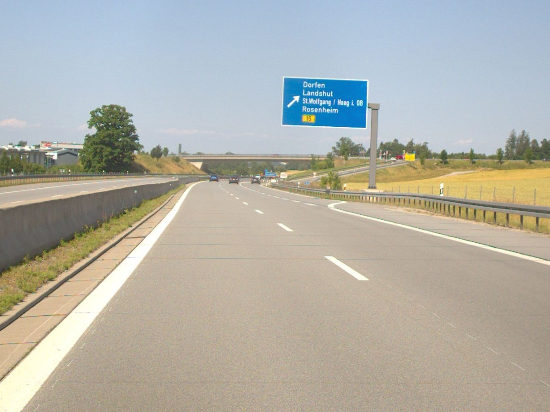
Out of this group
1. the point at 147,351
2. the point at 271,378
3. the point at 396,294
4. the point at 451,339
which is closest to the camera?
the point at 271,378

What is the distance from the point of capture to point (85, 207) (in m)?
31.9

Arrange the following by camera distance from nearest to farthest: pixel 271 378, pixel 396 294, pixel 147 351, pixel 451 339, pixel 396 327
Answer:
pixel 271 378 < pixel 147 351 < pixel 451 339 < pixel 396 327 < pixel 396 294

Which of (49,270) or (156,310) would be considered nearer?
(156,310)

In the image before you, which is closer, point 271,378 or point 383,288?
point 271,378

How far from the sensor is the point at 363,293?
18.2 meters

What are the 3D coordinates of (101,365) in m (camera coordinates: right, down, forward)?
(-1.38, 1.26, 11.17)

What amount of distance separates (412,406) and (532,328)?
16.8 ft

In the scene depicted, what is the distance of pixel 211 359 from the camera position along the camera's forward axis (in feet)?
37.7

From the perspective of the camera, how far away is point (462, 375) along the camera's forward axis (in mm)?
10809

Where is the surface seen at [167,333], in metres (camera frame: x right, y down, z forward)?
(-1.02, 1.21, 13.32)

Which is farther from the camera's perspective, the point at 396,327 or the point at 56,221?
the point at 56,221

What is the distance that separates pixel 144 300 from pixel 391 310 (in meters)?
2.97

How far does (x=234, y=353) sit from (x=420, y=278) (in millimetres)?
8924

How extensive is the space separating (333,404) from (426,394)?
0.73 m

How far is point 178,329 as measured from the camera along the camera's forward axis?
1372 centimetres

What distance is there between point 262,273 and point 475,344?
872cm

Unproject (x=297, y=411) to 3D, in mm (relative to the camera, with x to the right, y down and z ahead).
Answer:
(146, 1311, 9045)

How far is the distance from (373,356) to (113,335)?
2.62 m

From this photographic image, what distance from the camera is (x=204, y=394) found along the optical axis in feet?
31.7

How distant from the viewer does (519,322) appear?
14732mm

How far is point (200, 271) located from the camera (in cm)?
2172

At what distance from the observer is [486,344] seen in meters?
12.7
